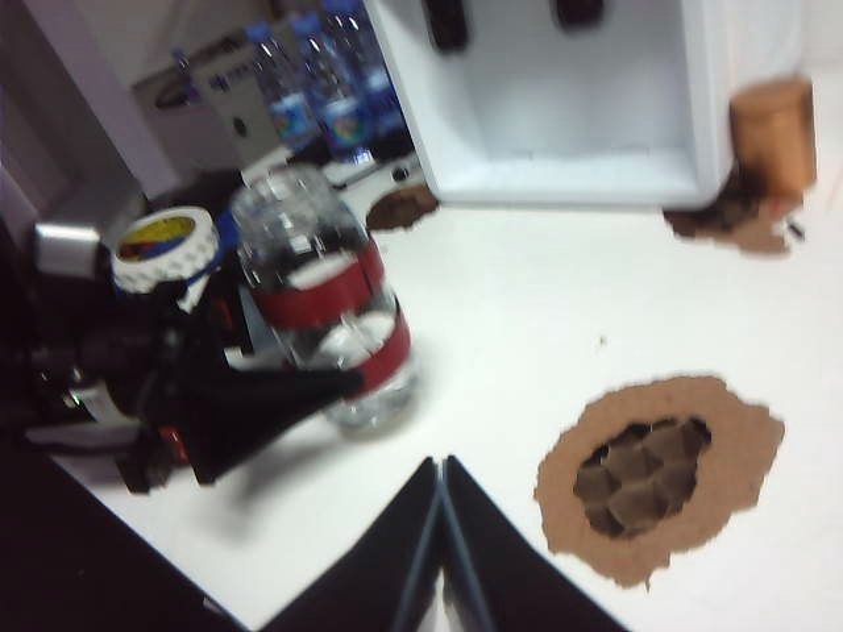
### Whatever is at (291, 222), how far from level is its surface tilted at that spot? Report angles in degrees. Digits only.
53

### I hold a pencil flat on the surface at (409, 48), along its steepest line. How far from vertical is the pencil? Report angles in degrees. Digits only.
2

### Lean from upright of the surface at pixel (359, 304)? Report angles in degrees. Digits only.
4

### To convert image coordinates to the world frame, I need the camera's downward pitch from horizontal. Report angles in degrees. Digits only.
32

